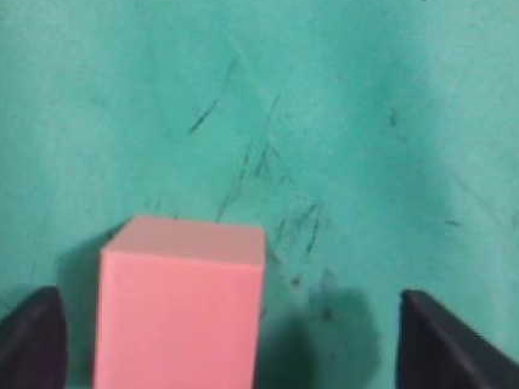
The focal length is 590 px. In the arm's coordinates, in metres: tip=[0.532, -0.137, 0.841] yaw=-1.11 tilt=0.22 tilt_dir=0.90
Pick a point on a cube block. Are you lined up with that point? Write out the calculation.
Cube block: pixel (181, 319)
Where the gripper would land: (227, 289)
Error right in the image ≈ -0.008 m
Error up in the image ≈ -0.004 m
Image right, in the arm's axes = (cos(yaw), sin(yaw)) = (cos(-1.11), sin(-1.11)) = (0.445, -0.896)
Image up, in the arm's axes = (-sin(yaw), cos(yaw)) = (0.896, 0.445)
Move = error right × image right + error up × image up = -0.008 × (0.445, -0.896) + (-0.004) × (0.896, 0.445) = (-0.007, 0.005) m
New position = tip + move = (0.532, -0.137) + (-0.007, 0.005) = (0.525, -0.132) m
Length of the move = √((-0.007)² + 0.005²) = 0.009 m
Lined up (within 0.02 m)? 0.009 < 0.02, so yes
